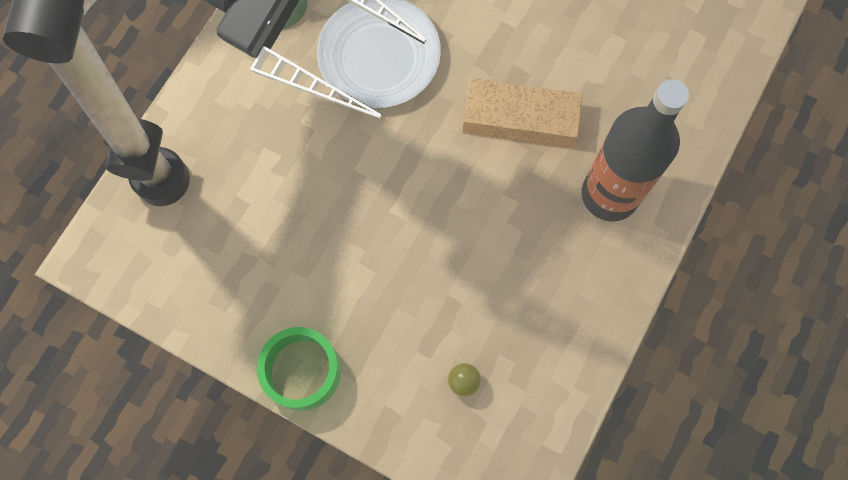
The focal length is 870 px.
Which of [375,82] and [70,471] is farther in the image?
[70,471]

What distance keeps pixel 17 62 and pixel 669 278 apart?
5.171 ft

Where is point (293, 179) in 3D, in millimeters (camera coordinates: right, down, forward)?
(-170, -79, 1132)

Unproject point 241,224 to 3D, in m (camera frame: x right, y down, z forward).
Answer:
(-0.235, -0.020, 1.116)

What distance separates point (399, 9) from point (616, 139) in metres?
0.399

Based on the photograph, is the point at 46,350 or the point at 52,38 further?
the point at 46,350

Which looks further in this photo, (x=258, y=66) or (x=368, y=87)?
(x=368, y=87)

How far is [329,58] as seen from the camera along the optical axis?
1.161 m

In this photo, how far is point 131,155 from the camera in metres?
0.987

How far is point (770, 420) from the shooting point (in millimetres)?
1742

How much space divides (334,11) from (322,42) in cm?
6.4

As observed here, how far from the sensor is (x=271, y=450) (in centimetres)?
173.5

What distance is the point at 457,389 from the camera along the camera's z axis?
1026 mm

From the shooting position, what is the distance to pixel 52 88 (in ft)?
6.398

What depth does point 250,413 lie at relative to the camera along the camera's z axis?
1755 mm

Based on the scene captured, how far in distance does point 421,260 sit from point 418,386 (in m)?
0.158

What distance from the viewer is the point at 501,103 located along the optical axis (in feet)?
3.659
